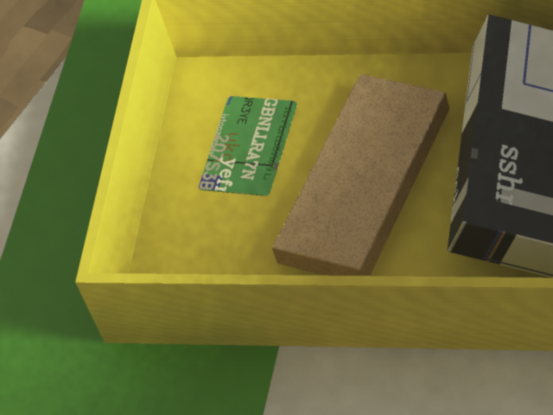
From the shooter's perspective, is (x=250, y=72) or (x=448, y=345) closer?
(x=448, y=345)

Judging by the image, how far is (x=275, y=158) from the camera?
1.616 m

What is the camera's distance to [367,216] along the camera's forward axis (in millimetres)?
1544

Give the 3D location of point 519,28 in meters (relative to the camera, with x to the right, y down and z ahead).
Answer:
(0.169, -0.124, 1.561)

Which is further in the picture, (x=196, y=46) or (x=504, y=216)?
(x=196, y=46)

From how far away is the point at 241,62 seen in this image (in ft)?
5.504

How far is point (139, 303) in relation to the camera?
1.507m

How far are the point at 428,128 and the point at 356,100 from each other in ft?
0.197

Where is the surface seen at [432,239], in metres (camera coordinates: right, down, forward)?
(0.107, 0.022, 1.547)

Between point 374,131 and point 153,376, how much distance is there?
23.4 cm

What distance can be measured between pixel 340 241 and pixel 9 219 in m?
0.260

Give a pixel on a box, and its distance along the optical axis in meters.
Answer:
[361, 178], 1.565 meters

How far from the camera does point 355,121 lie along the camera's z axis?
159.6 centimetres

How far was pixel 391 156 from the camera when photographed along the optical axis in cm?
157.1

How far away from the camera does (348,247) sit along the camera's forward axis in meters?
1.532

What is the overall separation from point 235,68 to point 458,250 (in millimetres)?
274

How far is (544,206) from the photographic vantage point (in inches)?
58.37

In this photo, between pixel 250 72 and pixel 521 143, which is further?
pixel 250 72
